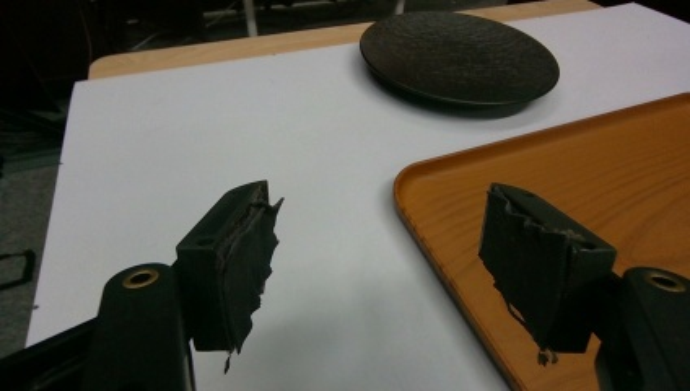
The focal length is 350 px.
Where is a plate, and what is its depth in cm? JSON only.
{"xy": [451, 57], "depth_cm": 39.5}
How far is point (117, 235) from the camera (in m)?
0.229
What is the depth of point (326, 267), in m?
0.220
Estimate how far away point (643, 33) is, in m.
0.495
